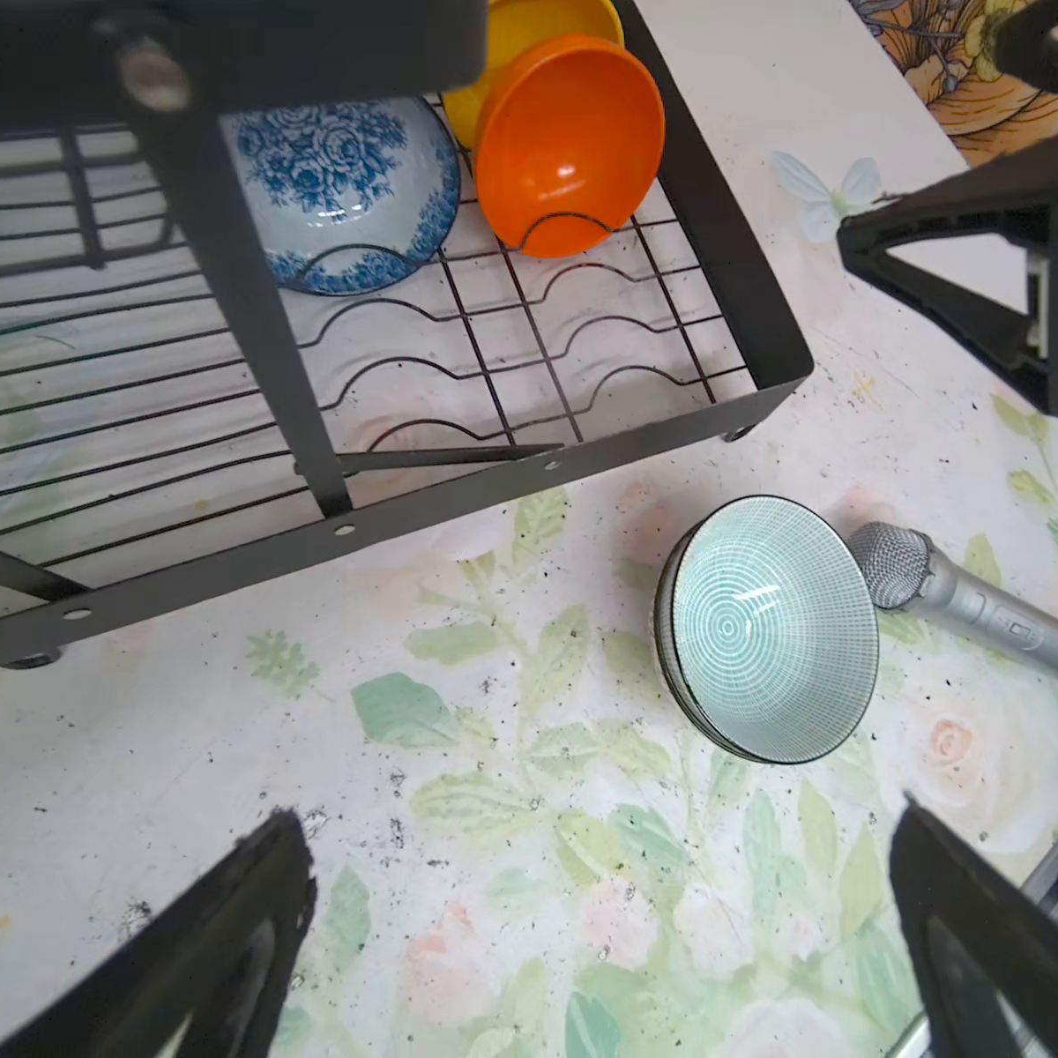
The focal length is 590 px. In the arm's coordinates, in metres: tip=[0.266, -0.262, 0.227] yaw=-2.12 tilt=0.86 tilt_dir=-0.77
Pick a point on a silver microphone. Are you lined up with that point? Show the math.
Silver microphone: at (915, 582)
Spot straight below the gripper: (491, 788)
Gap right in the picture ≈ 0.227 m
Gap up in the picture ≈ 0.096 m
Picture right, in the arm's axes = (cos(yaw), sin(yaw)) = (cos(-2.12), sin(-2.12)) = (-0.522, -0.853)
Picture up, in the arm's axes = (-sin(yaw), cos(yaw)) = (0.853, -0.522)
Move = gap right × picture right + gap up × picture up = 0.227 × (-0.522, -0.853) + 0.096 × (0.853, -0.522) = (-0.037, -0.244) m
Target = tip + move = (0.266, -0.262) + (-0.037, -0.244) = (0.229, -0.506) m
Length of the move = √((-0.037)² + (-0.244)²) = 0.247 m
Lined up (within 0.02 m)? 0.247 ≥ 0.02, so no
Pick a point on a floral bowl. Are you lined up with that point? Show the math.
Floral bowl: at (345, 170)
Spot straight below the gripper: (491, 788)
Gap right in the picture ≈ -0.099 m
Gap up in the picture ≈ 0.291 m
Picture right, in the arm's axes = (cos(yaw), sin(yaw)) = (cos(-2.12), sin(-2.12)) = (-0.522, -0.853)
Picture up, in the arm's axes = (-sin(yaw), cos(yaw)) = (0.853, -0.522)
Move = gap right × picture right + gap up × picture up = -0.099 × (-0.522, -0.853) + 0.291 × (0.853, -0.522) = (0.300, -0.067) m
Target = tip + move = (0.266, -0.262) + (0.300, -0.067) = (0.566, -0.329) m
Length of the move = √(0.300² + (-0.067)²) = 0.307 m
Lined up (within 0.02 m)? 0.307 ≥ 0.02, so no
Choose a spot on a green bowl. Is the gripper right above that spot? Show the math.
Green bowl: at (762, 604)
Spot straight below the gripper: (491, 788)
Gap right in the picture ≈ 0.137 m
Gap up in the picture ≈ 0.083 m
Picture right, in the arm's axes = (cos(yaw), sin(yaw)) = (cos(-2.12), sin(-2.12)) = (-0.522, -0.853)
Picture up, in the arm's axes = (-sin(yaw), cos(yaw)) = (0.853, -0.522)
Move = gap right × picture right + gap up × picture up = 0.137 × (-0.522, -0.853) + 0.083 × (0.853, -0.522) = (-0.001, -0.160) m
Target = tip + move = (0.266, -0.262) + (-0.001, -0.160) = (0.265, -0.422) m
Length of the move = √((-0.001)² + (-0.160)²) = 0.160 m
Lined up (within 0.02 m)? 0.160 ≥ 0.02, so no
